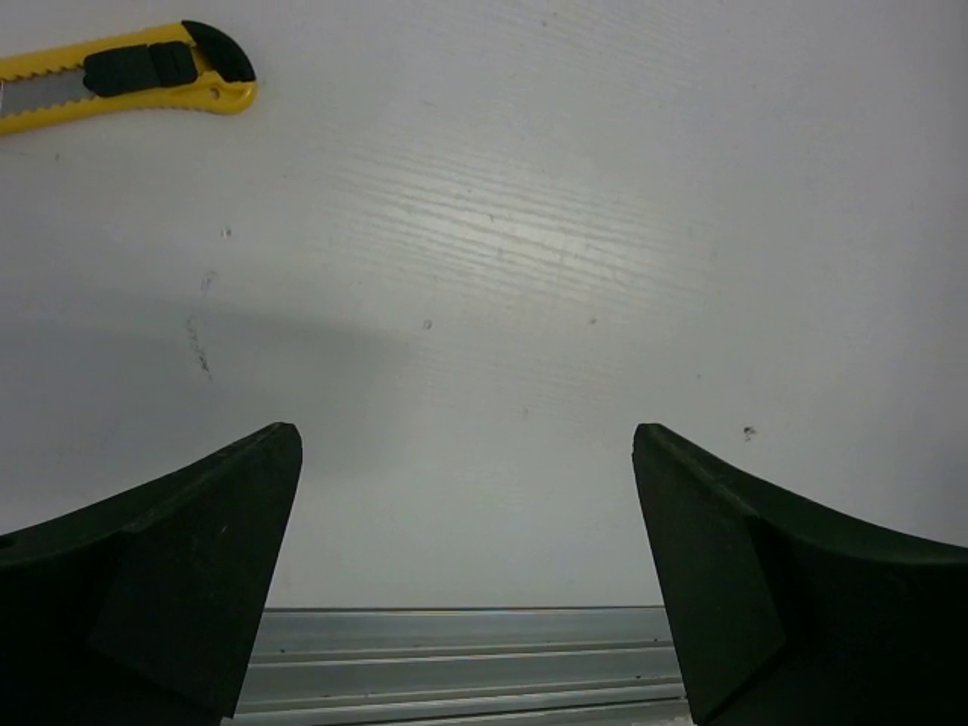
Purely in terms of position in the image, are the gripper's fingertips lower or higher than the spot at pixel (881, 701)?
higher
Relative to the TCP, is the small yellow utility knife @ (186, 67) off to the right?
no
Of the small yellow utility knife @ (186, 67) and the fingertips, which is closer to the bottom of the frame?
the fingertips
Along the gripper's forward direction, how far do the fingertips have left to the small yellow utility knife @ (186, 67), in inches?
5.3 inches
